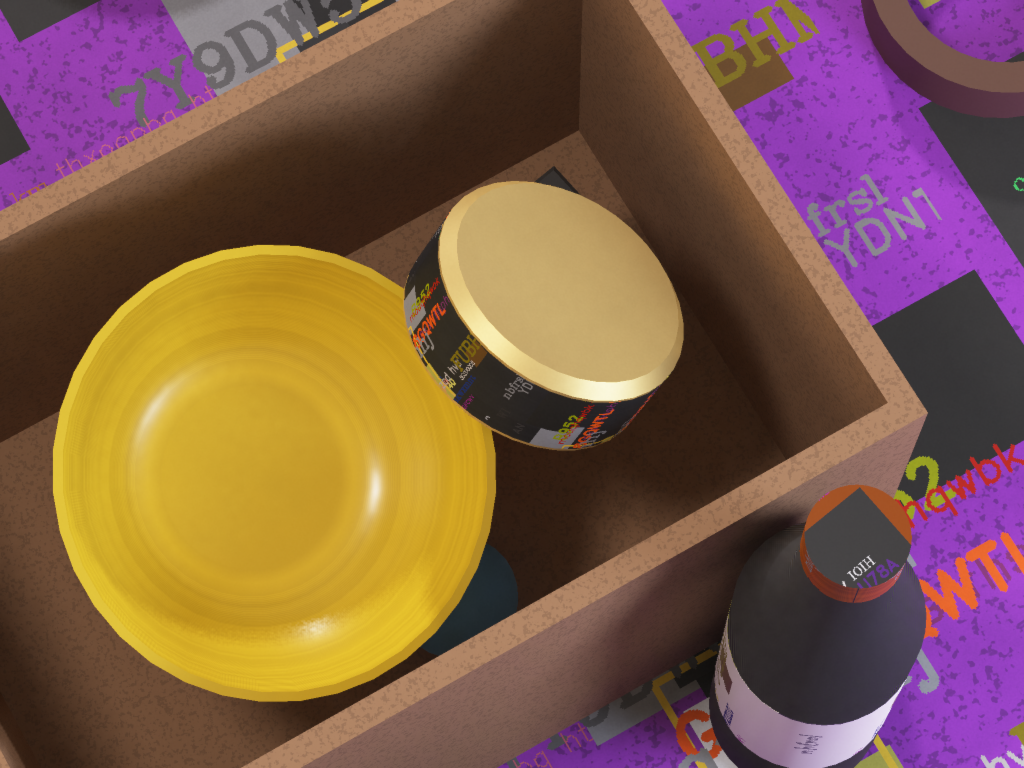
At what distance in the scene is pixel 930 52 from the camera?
1138 millimetres

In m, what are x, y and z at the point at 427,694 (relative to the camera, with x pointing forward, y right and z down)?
(0.918, -0.025, 0.092)

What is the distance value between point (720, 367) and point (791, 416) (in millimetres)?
59

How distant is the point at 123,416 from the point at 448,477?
105 mm

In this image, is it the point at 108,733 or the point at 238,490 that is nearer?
the point at 238,490

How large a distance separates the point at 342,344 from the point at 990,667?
0.878 ft

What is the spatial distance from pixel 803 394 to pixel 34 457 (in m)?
0.281

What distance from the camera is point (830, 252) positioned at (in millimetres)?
1140

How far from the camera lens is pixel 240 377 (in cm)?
99.3

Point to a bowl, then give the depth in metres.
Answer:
(269,476), 0.994 metres

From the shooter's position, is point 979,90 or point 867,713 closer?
point 867,713

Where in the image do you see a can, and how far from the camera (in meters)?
[542, 315], 0.948 meters

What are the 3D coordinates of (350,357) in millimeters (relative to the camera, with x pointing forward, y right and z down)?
(997, -52, -9)

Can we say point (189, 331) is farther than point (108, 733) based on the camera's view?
No

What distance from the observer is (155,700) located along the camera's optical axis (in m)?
1.089

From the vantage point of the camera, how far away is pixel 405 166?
1091 mm

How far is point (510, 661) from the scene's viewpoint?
938 millimetres

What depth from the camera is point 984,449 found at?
111.7 centimetres

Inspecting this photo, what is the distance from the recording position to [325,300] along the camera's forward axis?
98.5 centimetres
